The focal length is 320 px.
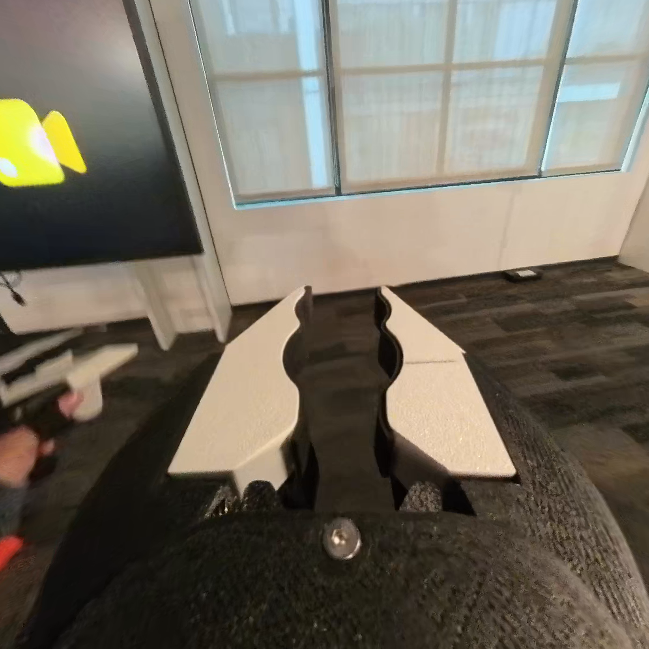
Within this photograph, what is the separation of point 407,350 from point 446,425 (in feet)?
0.09

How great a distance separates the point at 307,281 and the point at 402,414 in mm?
2371

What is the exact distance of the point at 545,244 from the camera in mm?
2487

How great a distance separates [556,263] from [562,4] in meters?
1.72

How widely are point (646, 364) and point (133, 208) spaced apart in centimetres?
228.8

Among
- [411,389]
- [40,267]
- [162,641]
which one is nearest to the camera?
[162,641]

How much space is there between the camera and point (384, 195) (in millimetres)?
2180

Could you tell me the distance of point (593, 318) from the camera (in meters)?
1.93

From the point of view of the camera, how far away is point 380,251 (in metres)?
2.37

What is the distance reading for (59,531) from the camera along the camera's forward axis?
117.7 centimetres

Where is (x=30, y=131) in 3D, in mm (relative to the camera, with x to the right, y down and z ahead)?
(-551, -367, 634)

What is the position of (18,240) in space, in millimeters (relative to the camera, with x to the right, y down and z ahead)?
(-652, -184, 729)

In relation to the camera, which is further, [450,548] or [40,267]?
[40,267]

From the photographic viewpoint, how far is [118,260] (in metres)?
0.78

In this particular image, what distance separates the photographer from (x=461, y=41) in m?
1.86

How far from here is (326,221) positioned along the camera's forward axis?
2.22 meters

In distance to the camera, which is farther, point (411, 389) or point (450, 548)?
point (411, 389)

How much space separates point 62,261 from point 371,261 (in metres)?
1.94

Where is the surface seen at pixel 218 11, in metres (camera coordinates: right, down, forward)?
(-0.553, -1.683, 1.710)

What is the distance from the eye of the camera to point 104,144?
655 mm

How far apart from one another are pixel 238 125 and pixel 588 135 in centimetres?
249.1

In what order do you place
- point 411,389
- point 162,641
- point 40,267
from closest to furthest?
point 162,641 → point 411,389 → point 40,267

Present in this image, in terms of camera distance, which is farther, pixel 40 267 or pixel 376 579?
pixel 40 267
